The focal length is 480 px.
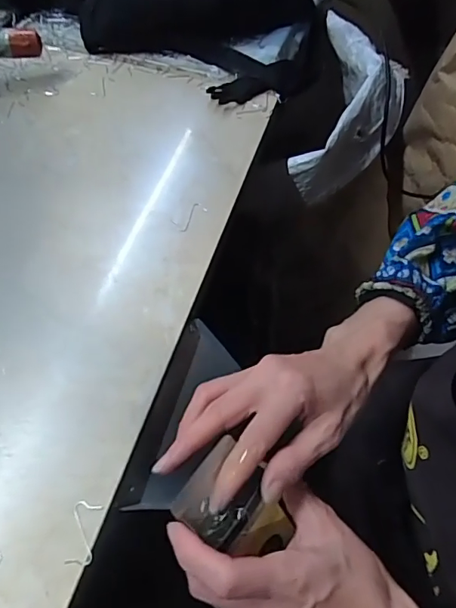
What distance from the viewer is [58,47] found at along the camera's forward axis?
56.4 centimetres

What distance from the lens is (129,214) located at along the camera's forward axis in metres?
0.443

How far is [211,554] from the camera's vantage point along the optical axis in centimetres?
25.2

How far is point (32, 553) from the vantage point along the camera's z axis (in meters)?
0.298

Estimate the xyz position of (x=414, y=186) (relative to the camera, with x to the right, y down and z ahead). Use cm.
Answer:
(43.1, -27.0, 106.4)

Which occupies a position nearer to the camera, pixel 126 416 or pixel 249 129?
pixel 126 416

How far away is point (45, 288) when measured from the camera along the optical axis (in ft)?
1.312

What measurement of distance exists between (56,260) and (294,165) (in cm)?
29.0

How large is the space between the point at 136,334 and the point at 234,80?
0.326 metres

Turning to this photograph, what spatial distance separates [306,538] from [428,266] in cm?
22.1

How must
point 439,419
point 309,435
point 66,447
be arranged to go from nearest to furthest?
point 439,419 → point 309,435 → point 66,447

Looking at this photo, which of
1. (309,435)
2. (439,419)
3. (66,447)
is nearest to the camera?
(439,419)

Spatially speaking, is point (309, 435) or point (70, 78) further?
point (70, 78)

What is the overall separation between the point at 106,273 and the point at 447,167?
850 mm

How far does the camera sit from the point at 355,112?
0.540 m

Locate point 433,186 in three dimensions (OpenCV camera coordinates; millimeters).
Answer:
(448, -257, 1004)

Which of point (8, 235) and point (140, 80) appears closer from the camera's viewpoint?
point (8, 235)

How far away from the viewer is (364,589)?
0.275 m

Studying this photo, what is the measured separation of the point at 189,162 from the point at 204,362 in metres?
0.208

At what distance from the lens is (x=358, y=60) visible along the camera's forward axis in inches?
22.88

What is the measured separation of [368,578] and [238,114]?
0.441 meters

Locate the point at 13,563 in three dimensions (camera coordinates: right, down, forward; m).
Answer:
(-0.127, 0.154, 0.295)

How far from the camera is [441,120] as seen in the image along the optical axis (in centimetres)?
95.3
